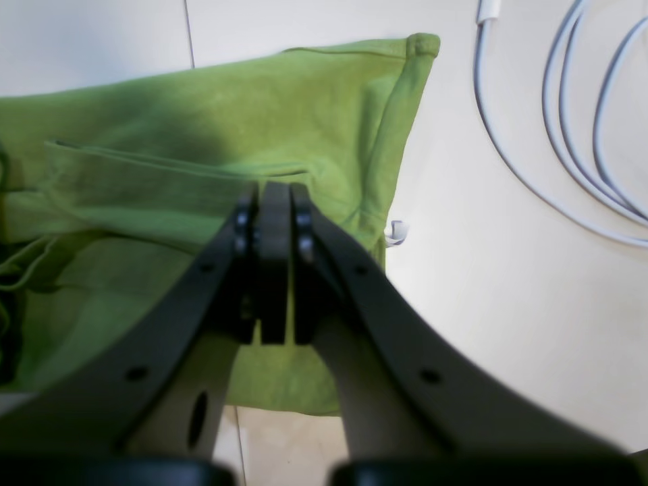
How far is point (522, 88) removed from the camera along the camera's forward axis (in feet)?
0.717

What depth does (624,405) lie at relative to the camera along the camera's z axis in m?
0.241

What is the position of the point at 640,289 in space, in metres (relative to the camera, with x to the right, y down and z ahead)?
(0.184, 0.027, 0.237)

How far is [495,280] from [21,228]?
0.818ft

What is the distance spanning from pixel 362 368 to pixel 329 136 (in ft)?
0.446

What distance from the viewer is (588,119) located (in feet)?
0.738

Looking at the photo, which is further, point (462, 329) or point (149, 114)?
point (462, 329)

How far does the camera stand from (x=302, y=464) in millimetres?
217

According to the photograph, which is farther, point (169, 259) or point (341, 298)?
point (169, 259)

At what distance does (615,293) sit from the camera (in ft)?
0.770

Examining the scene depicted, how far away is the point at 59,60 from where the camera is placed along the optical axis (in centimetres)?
18.2

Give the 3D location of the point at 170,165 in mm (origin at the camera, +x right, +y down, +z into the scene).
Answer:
(-72, -36, 165)

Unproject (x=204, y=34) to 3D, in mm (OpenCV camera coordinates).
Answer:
(-64, -112, 192)

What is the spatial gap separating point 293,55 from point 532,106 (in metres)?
0.137

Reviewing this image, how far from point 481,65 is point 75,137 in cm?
21.4

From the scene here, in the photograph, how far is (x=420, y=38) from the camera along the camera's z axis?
20.0 centimetres

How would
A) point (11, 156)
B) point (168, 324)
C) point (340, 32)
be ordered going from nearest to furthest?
point (168, 324)
point (11, 156)
point (340, 32)

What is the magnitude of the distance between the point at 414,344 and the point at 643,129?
247 millimetres

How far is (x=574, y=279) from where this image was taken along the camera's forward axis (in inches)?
9.08

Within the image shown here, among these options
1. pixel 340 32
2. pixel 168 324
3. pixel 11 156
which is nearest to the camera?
pixel 168 324

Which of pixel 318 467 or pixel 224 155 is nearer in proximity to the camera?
pixel 224 155

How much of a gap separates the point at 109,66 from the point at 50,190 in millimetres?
77

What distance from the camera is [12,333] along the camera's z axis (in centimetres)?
16.3
